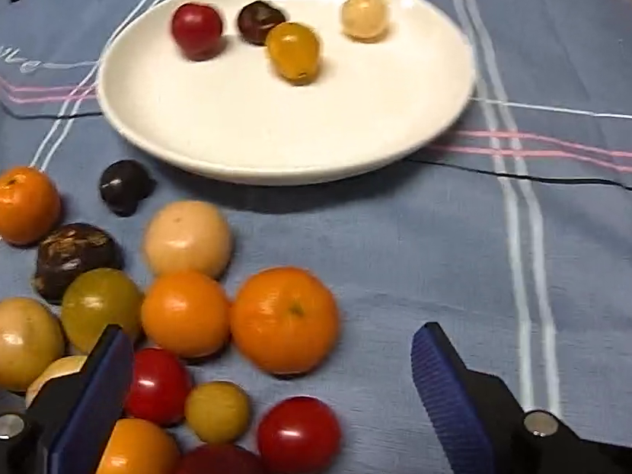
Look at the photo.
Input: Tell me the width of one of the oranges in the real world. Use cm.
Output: about 4.5 centimeters
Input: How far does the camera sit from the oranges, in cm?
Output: about 18.0 centimeters
